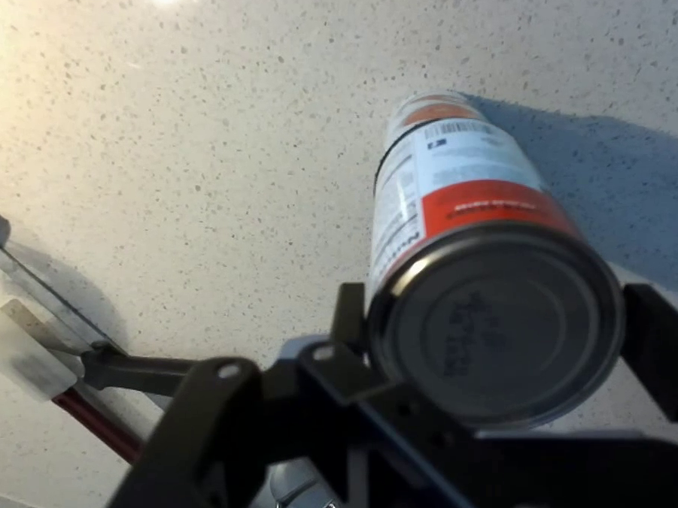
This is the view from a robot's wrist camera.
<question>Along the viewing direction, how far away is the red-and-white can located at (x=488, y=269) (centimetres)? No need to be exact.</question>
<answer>about 14 cm</answer>
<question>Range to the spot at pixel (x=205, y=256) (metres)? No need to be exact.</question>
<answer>about 0.42 m</answer>
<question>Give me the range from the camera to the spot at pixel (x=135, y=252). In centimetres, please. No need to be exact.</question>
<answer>about 42 cm</answer>
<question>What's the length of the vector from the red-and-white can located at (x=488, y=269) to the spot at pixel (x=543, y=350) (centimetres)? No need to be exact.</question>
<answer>about 3 cm</answer>
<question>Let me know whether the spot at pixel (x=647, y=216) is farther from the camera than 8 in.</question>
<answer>yes</answer>
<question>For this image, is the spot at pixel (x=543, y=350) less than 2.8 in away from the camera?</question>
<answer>no</answer>
